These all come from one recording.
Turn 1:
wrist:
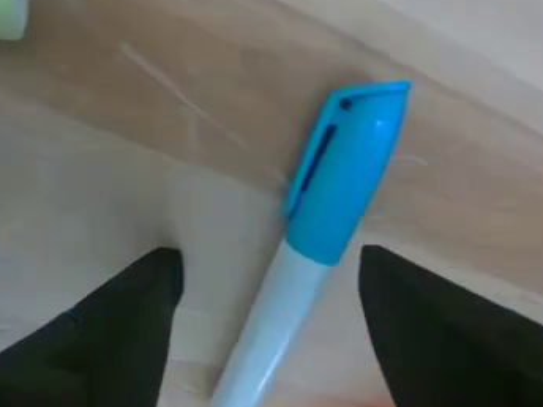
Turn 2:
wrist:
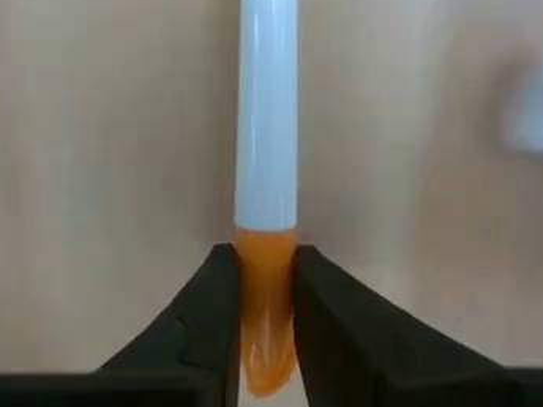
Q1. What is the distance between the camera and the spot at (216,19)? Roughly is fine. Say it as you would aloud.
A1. four inches

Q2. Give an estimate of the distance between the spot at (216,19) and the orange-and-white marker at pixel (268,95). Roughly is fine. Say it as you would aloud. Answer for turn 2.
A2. one inch

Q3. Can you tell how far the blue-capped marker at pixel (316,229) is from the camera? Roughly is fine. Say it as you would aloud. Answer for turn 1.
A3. four inches

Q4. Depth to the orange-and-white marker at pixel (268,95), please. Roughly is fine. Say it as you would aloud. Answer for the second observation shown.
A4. four inches

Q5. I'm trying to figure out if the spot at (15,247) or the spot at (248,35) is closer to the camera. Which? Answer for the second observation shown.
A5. the spot at (248,35)

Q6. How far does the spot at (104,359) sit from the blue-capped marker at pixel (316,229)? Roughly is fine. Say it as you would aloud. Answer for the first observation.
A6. two inches

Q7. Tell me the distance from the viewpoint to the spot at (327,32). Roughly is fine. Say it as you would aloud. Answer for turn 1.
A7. four inches

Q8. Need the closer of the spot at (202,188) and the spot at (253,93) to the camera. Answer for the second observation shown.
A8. the spot at (253,93)

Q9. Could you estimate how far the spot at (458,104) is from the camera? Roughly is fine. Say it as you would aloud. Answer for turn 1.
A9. four inches

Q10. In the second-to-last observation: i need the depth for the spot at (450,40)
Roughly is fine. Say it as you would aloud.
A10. four inches

